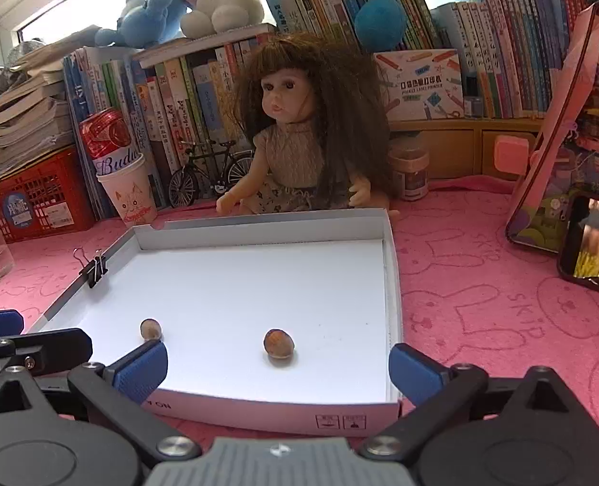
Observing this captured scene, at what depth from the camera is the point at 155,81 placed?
0.478 metres

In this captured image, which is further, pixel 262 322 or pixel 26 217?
pixel 26 217

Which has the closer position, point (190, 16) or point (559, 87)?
point (559, 87)

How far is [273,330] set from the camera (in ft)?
0.796

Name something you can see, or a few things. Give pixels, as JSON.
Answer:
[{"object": "tray", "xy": [393, 288]}]

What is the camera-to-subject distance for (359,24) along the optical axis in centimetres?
41.4

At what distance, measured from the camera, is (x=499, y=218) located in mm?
370

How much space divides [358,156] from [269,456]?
1.195 ft

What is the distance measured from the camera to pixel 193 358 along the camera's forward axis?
9.89 inches

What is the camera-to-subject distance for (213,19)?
0.442m

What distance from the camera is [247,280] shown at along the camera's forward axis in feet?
1.090

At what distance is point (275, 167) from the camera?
434 mm

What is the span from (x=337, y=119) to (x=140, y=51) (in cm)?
37.4

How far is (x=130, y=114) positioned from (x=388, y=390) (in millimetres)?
530

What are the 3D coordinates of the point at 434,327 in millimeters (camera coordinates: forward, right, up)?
(247, 100, -62)

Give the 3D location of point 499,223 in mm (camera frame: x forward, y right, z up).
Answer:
(360, 228, 24)

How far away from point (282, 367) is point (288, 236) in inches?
6.74

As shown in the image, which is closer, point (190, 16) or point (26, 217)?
point (190, 16)
